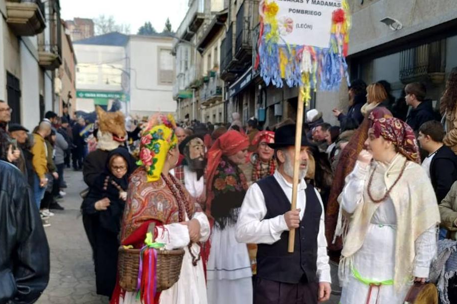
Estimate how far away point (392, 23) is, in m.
7.81
